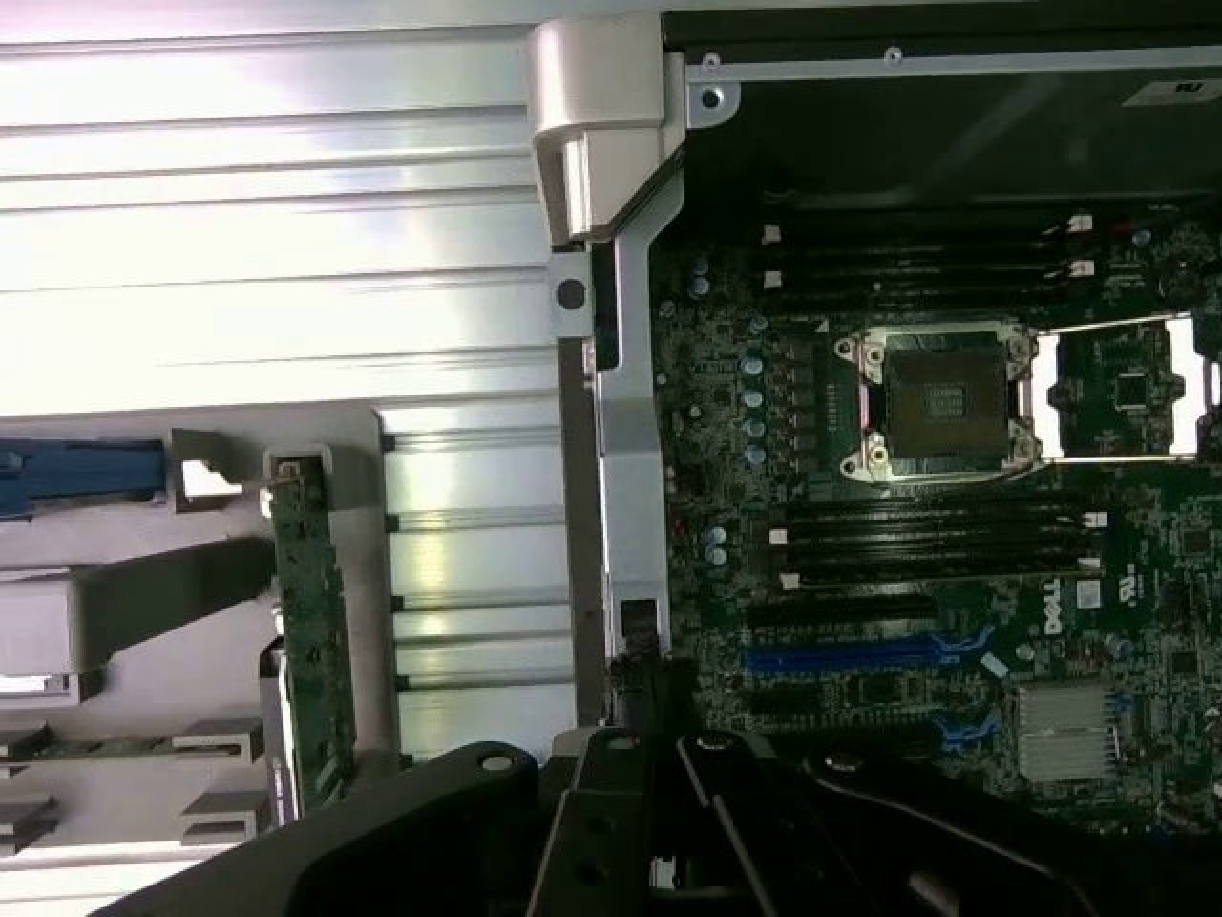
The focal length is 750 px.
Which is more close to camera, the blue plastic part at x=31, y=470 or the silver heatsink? the blue plastic part
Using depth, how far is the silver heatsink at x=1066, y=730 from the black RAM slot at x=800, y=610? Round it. 0.14 meters
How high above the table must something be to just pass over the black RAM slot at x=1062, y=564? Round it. 0.03 meters
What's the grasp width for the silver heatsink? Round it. 0.04 meters
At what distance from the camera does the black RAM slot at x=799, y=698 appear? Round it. 0.36 meters
